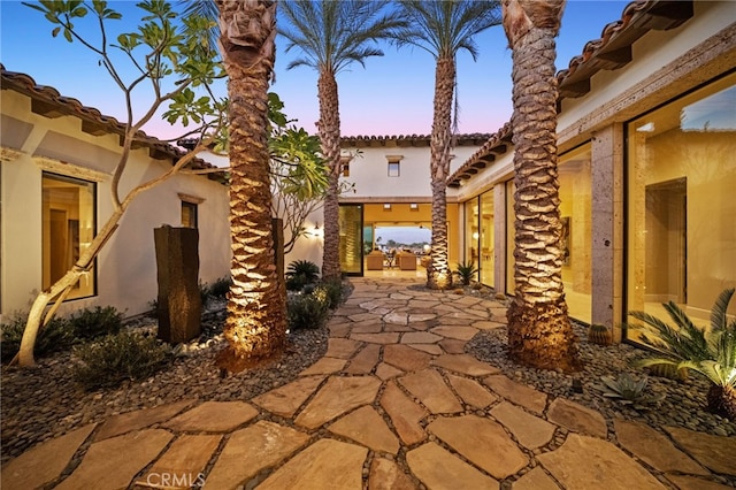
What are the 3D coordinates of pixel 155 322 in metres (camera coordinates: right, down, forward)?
(-4.32, 1.58, 5.83)

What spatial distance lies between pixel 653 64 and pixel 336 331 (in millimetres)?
6065

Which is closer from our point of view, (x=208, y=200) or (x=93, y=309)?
(x=93, y=309)

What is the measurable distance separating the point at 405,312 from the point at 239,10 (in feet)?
19.9

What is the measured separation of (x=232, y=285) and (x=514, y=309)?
3814mm

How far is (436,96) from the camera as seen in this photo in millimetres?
9469

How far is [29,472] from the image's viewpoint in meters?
2.05

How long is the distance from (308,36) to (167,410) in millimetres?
10392

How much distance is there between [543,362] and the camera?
359 cm

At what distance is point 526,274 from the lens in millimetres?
3773

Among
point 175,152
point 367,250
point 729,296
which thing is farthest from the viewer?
point 367,250

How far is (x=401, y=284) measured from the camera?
36.5 feet

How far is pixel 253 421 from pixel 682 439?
11.9 feet

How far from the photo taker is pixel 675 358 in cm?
315

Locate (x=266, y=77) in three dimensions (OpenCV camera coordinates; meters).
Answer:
(-1.38, -2.27, 3.88)

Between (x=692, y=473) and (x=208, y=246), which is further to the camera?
(x=208, y=246)

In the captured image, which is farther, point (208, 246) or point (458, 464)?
point (208, 246)

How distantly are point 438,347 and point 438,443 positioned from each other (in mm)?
2153

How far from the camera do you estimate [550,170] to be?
3672 mm

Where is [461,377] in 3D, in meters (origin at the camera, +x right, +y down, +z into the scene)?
(1.13, 1.60, 3.46)

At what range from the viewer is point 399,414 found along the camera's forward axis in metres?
2.75

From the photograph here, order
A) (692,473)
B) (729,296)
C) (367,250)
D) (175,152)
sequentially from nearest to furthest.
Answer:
(692,473) → (729,296) → (175,152) → (367,250)

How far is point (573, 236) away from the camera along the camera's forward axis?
951 centimetres
